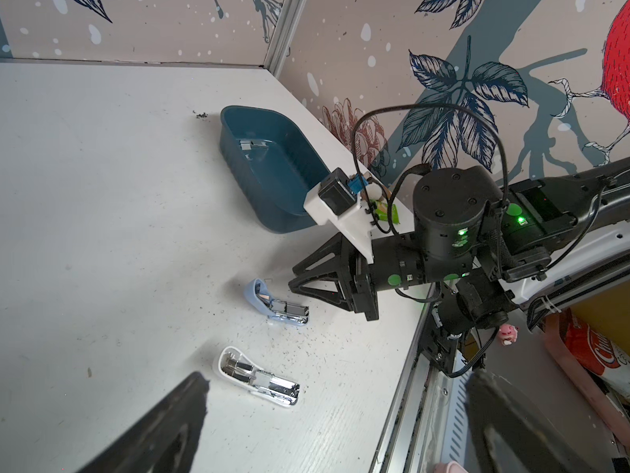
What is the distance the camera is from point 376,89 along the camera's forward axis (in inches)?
27.23

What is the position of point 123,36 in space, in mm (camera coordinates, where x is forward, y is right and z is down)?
(524, -357, -351)

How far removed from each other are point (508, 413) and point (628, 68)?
2.301 ft

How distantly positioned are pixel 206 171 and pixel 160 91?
19.8cm

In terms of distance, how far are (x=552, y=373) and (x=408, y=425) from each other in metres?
0.493

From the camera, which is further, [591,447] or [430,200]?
[591,447]

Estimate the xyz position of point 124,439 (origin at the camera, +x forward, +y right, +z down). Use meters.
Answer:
(0.070, -0.046, 0.046)

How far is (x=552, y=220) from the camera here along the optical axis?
24.2 centimetres

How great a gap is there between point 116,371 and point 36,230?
0.553 feet

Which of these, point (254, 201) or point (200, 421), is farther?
point (254, 201)

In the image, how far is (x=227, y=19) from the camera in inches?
25.48

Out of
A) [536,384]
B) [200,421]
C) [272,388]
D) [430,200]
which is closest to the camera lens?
[200,421]

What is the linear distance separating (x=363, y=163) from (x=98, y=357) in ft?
2.361

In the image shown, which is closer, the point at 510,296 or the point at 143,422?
the point at 143,422

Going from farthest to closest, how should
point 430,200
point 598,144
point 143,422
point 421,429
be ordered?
1. point 598,144
2. point 421,429
3. point 430,200
4. point 143,422

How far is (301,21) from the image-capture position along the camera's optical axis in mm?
738

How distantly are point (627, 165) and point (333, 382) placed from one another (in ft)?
1.310

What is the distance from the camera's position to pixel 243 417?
294 millimetres

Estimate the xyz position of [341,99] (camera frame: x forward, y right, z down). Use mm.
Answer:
(761, 80, -371)

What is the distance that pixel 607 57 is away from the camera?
0.434 metres

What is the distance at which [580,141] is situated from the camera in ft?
1.650

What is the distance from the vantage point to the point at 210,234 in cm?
39.9

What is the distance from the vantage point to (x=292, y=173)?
0.564 metres
